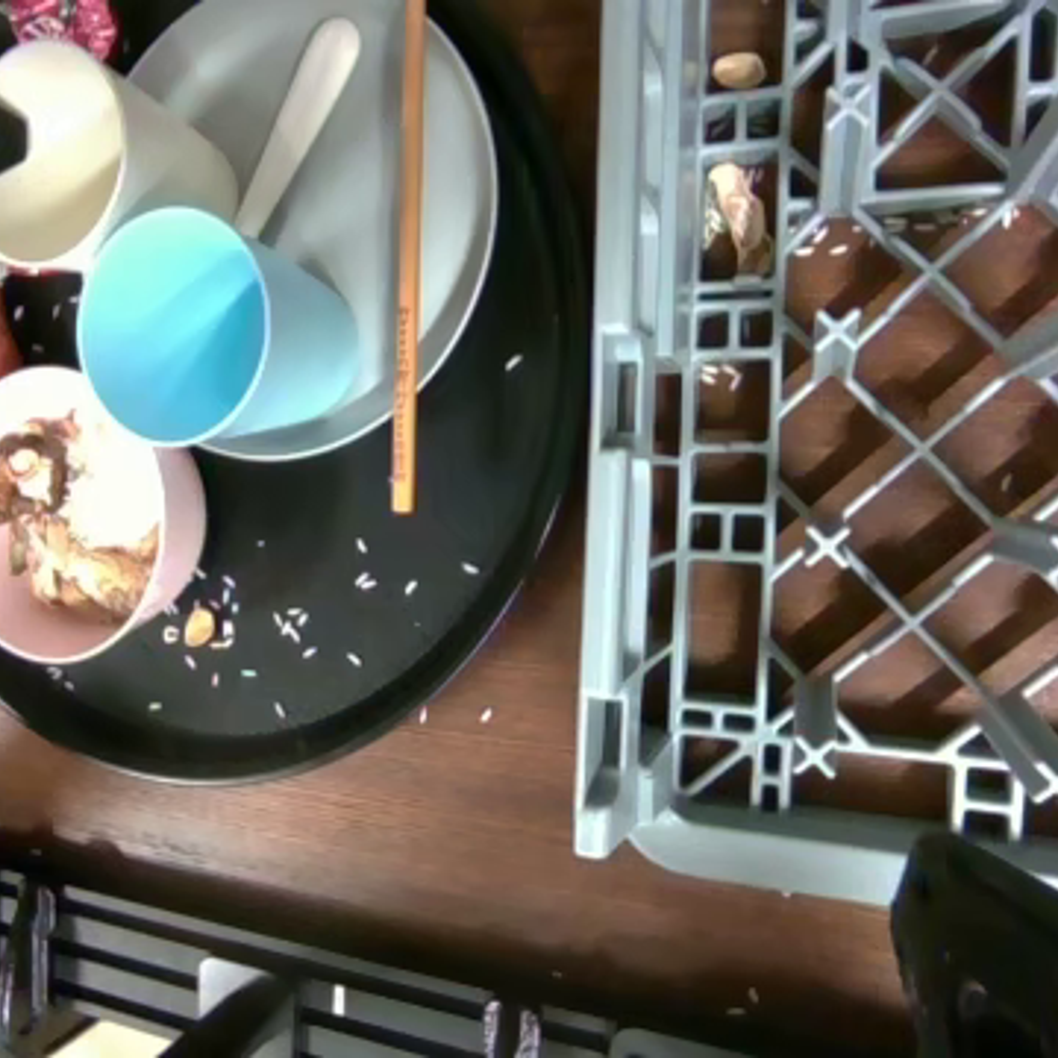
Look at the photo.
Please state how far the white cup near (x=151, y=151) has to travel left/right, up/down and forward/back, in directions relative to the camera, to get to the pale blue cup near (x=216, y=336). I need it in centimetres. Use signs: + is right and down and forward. 1.8, 6.0, 2.5
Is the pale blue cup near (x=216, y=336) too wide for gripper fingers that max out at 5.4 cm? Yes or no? yes
